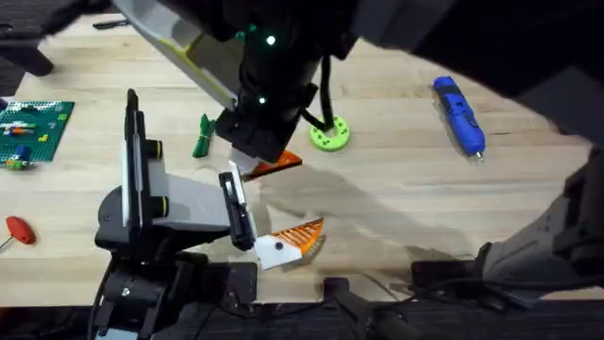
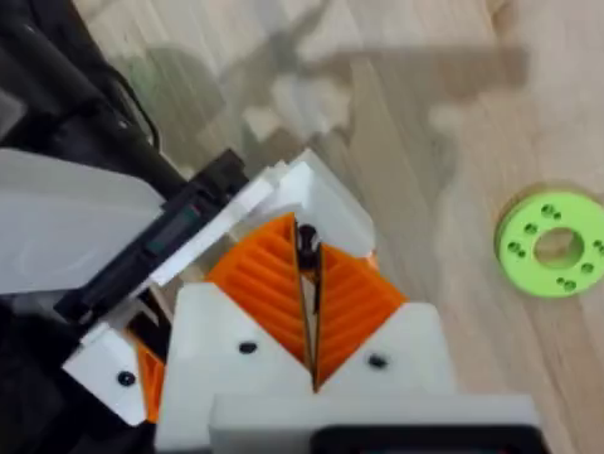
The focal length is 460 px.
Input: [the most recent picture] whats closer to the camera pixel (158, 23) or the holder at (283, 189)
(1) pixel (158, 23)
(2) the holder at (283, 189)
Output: 2
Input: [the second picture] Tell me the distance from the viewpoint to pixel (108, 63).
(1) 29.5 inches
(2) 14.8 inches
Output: 2
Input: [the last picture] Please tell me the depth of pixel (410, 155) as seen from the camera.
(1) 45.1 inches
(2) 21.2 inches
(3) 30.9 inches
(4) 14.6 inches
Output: 4
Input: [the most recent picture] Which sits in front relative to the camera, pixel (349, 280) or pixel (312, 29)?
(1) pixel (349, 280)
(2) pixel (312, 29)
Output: 1
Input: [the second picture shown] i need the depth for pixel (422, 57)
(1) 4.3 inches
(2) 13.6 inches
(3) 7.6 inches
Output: 2
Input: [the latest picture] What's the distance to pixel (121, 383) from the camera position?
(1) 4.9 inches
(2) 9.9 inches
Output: 2
